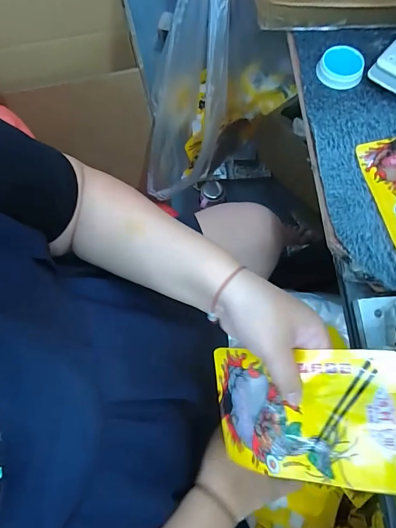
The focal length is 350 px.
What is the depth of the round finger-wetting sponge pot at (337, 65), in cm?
48.1
